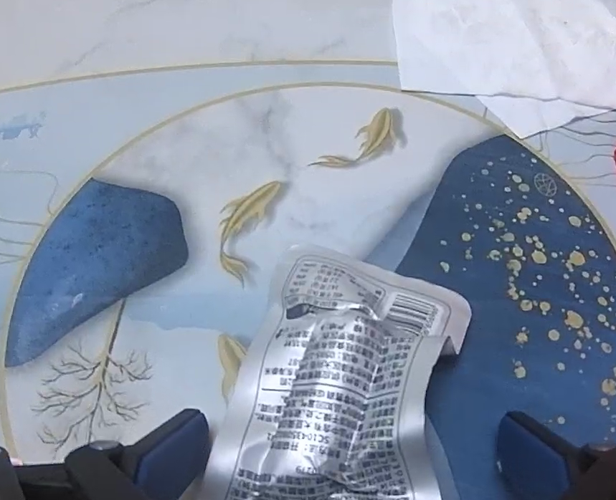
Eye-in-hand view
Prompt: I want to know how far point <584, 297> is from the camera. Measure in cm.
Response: Approx. 18.2cm

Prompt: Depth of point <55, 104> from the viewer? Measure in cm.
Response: Approx. 26.8cm

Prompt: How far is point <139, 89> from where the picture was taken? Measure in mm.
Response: Approx. 268mm

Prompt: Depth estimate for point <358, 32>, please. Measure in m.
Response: Approx. 0.291m

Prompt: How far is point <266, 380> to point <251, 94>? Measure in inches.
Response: Approx. 6.1in

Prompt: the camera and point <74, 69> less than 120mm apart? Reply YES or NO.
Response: NO

